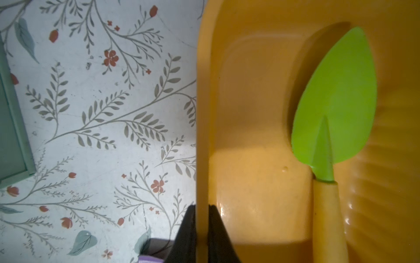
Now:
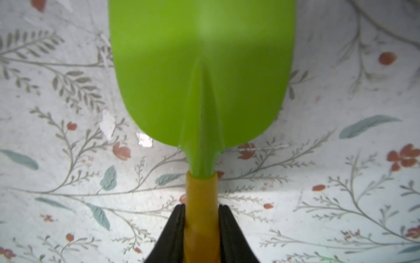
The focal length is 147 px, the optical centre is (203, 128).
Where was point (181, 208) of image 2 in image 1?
on the gripper
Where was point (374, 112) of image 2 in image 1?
out of view
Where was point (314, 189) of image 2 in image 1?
out of view
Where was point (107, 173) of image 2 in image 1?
out of view
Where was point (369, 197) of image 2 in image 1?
out of view
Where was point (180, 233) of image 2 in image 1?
on the gripper
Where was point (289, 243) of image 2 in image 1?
out of view
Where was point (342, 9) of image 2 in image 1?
out of view
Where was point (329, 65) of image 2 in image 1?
out of view
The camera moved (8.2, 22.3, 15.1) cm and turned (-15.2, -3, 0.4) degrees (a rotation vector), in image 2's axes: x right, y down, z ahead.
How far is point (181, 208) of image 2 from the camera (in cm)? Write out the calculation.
Same point in image 1: it moves with the camera, so can't triangulate
Depth by eye ≈ 7.9 cm
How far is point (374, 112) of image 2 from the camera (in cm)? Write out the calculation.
Same point in image 1: out of view, so can't triangulate
Depth by eye ≈ 8.4 cm
